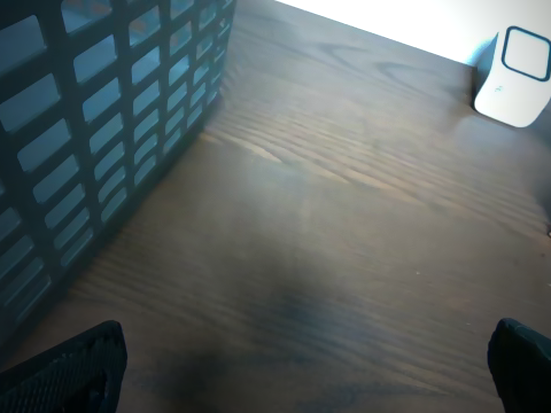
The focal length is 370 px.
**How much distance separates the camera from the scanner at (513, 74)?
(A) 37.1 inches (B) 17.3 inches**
(B) 17.3 inches

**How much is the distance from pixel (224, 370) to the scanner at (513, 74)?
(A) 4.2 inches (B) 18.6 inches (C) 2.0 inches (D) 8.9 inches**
(B) 18.6 inches

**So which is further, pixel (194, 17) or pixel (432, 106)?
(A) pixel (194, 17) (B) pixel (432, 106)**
(B) pixel (432, 106)

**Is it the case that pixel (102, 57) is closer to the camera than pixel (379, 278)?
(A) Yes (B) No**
(A) Yes

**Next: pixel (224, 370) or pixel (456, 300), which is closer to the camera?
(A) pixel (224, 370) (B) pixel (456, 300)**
(A) pixel (224, 370)

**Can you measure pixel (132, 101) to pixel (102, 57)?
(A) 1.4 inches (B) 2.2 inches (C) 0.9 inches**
(A) 1.4 inches

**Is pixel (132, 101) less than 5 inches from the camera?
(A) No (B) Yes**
(A) No

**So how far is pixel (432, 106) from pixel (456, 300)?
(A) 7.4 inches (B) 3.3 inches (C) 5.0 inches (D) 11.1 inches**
(D) 11.1 inches

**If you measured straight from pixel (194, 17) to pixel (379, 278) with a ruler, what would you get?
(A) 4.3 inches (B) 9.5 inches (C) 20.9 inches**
(B) 9.5 inches

